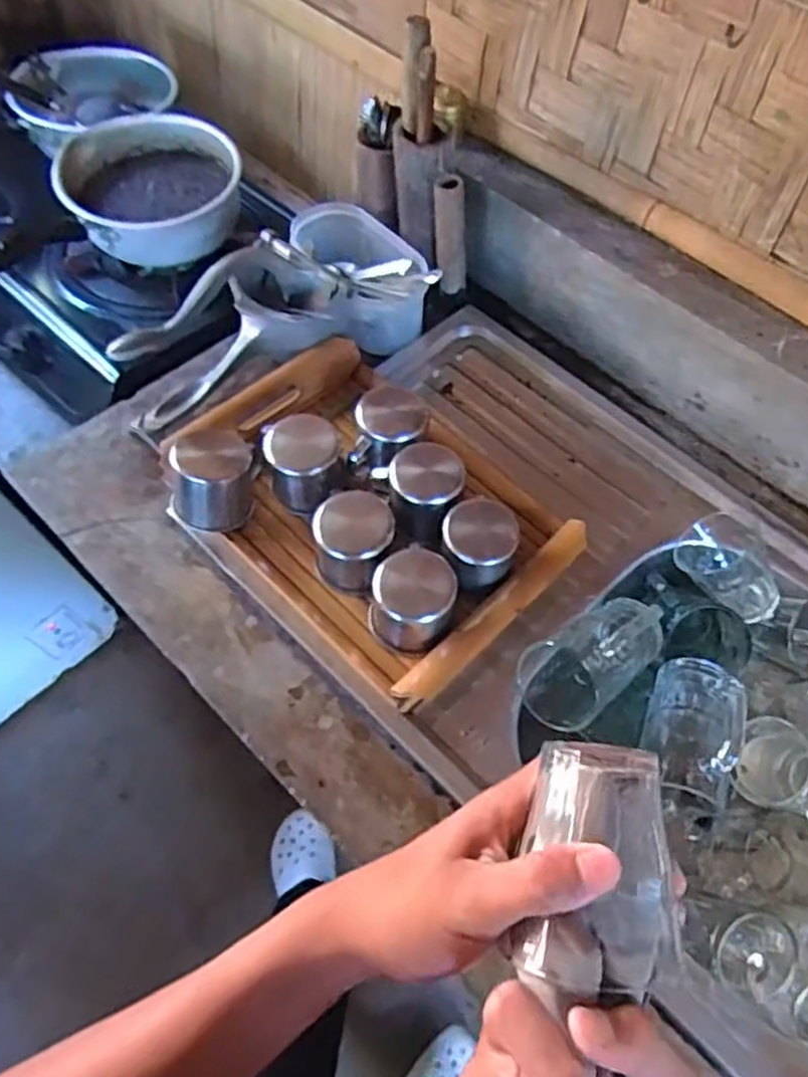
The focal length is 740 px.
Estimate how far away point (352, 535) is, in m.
0.596
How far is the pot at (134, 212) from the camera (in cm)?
86.2
